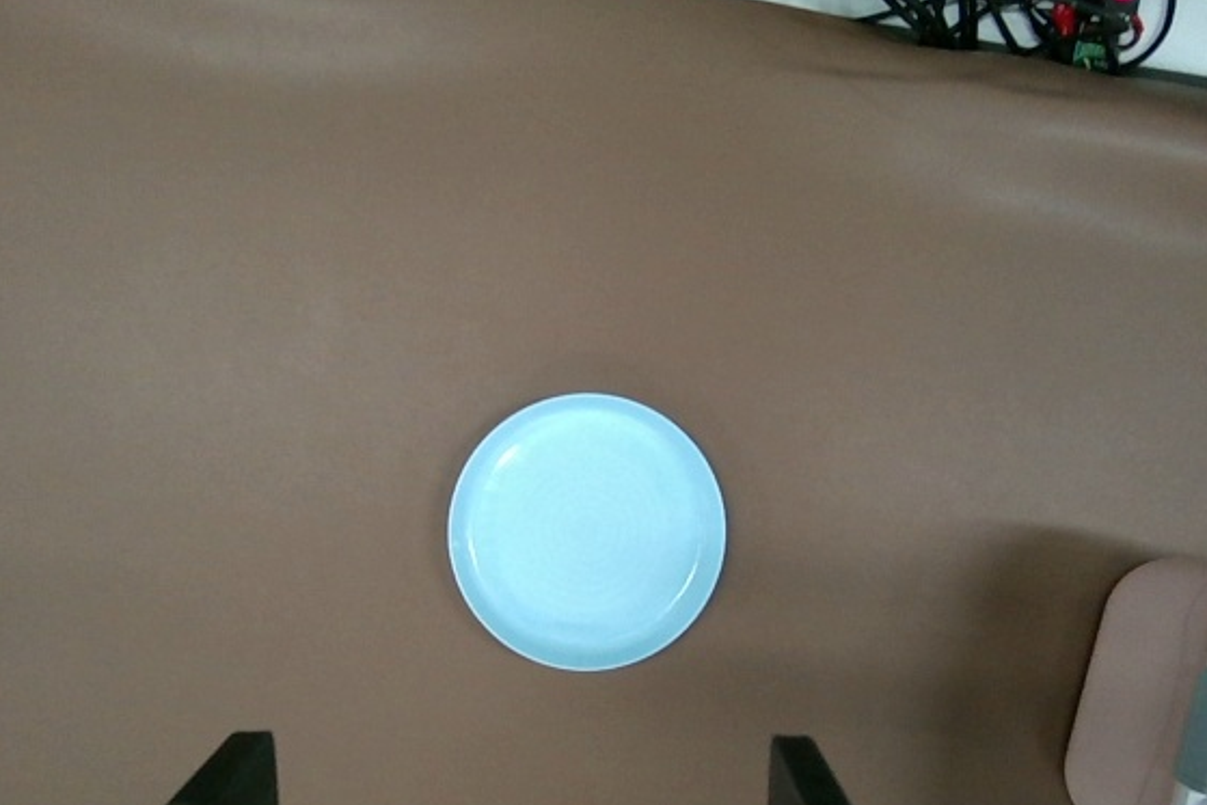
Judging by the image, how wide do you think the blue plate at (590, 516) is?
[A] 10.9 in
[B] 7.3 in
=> [B]
